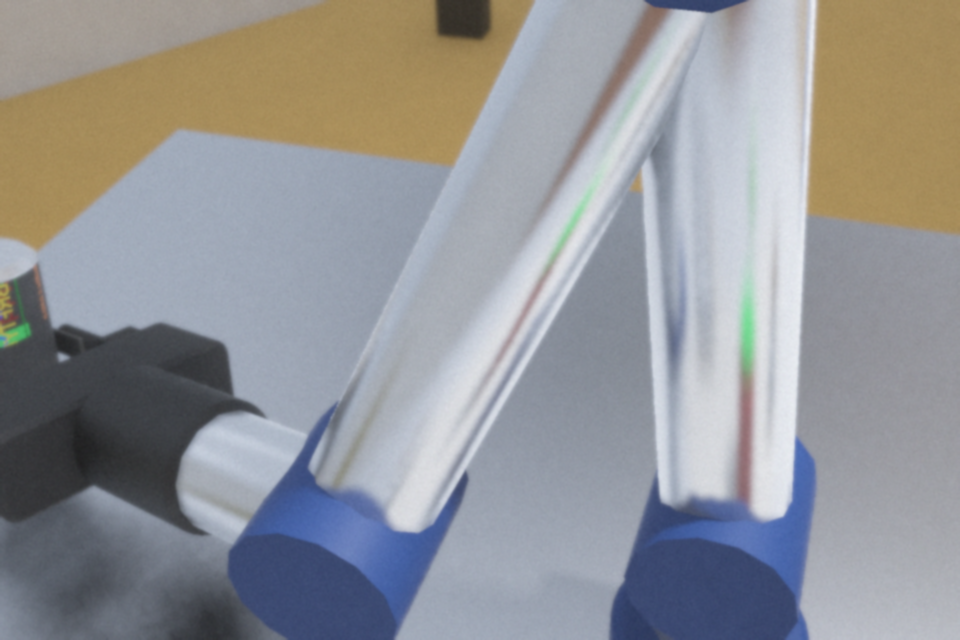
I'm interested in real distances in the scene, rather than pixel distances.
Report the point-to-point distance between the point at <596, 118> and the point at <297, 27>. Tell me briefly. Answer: Straight-line distance, the point at <596, 118> to the point at <297, 27>: 3247mm.
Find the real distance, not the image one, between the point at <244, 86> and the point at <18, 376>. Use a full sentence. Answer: As the crow flies, the point at <244, 86> to the point at <18, 376> is 2642mm.
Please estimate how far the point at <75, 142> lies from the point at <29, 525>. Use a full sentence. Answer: Taking depth into account, the point at <75, 142> and the point at <29, 525> are 2443mm apart.
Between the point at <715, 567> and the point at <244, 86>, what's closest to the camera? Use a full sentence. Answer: Weighing the point at <715, 567> against the point at <244, 86> for camera distance, the nearer is the point at <715, 567>.
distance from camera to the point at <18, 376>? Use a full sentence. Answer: The camera sees the point at <18, 376> at a depth of 509mm.
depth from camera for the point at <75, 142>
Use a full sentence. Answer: The distance from the camera to the point at <75, 142> comes out to 2781mm.
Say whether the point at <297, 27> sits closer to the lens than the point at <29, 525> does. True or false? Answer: false
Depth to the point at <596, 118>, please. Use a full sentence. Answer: Measured from the camera, the point at <596, 118> is 282mm away.
